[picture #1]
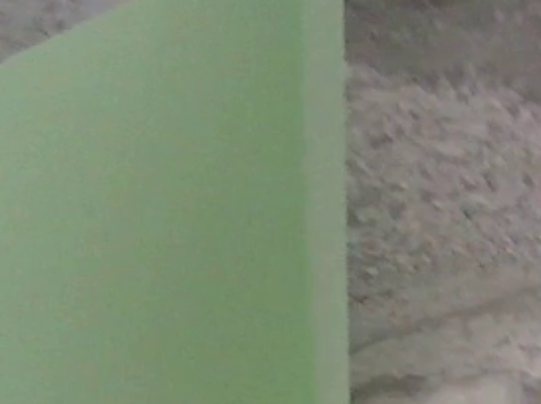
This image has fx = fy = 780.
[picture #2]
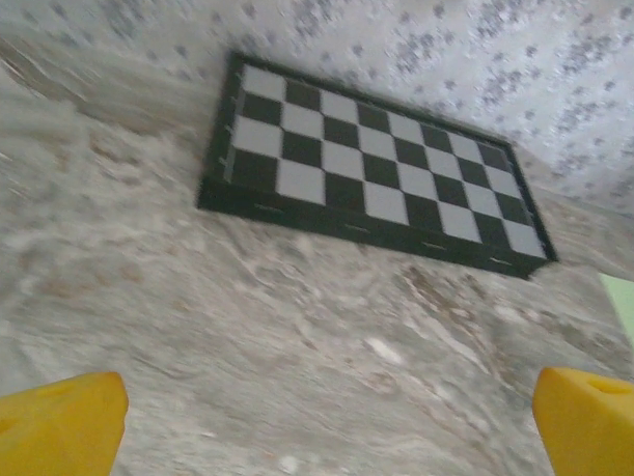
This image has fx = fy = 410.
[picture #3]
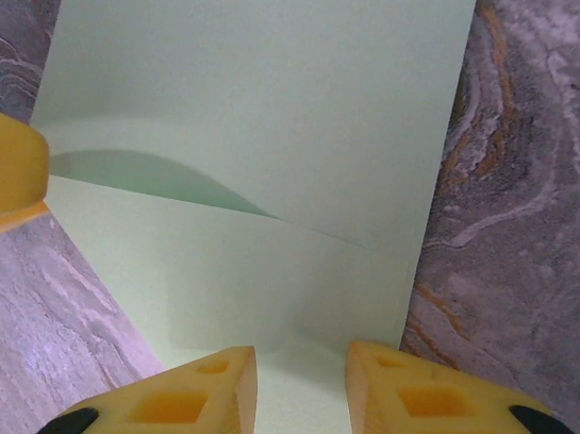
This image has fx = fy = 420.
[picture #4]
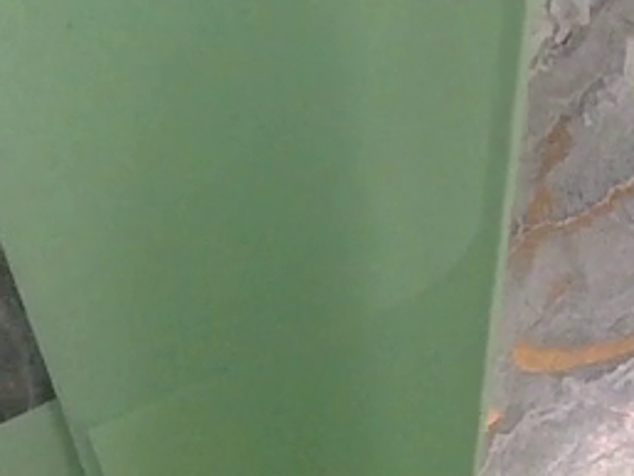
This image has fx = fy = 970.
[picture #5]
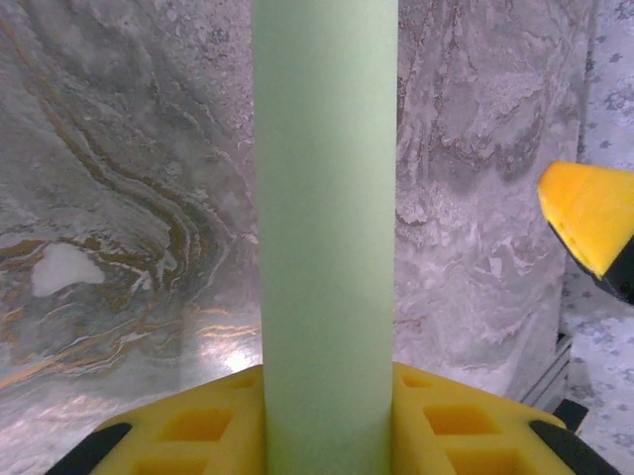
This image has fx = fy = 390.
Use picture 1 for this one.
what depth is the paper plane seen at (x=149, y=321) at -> roughly 13.4 centimetres
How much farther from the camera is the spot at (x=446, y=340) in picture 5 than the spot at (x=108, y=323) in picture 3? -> 20.6 centimetres
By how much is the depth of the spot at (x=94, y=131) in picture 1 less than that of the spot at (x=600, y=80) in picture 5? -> 39.8 centimetres
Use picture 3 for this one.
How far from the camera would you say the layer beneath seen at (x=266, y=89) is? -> roughly 9.2 centimetres
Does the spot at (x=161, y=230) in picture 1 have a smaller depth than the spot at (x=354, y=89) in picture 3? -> nope
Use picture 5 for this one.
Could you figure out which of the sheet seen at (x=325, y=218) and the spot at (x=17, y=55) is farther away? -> the spot at (x=17, y=55)
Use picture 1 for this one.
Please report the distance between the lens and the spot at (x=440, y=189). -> roughly 13.3 centimetres
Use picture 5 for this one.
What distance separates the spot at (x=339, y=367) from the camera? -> roughly 6.2 centimetres
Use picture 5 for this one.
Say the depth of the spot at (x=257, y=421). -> roughly 6.6 centimetres
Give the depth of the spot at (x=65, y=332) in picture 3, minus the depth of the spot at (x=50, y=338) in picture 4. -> 5.0 centimetres
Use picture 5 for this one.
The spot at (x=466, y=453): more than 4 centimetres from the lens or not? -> yep
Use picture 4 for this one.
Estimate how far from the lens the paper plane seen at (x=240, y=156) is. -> roughly 10.0 centimetres
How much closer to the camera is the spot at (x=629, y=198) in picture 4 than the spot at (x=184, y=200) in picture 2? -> 22.5 centimetres
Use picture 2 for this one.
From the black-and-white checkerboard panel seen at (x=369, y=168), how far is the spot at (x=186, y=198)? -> roughly 16.6 centimetres
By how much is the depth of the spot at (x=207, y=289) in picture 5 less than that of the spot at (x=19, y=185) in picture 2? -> 12.2 centimetres
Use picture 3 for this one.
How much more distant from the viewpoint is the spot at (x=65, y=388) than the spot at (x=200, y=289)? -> roughly 3.9 centimetres
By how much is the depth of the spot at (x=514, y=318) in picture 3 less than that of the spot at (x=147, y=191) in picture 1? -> 5.6 centimetres
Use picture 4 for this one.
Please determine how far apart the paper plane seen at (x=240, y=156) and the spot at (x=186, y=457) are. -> roughly 3.0 centimetres
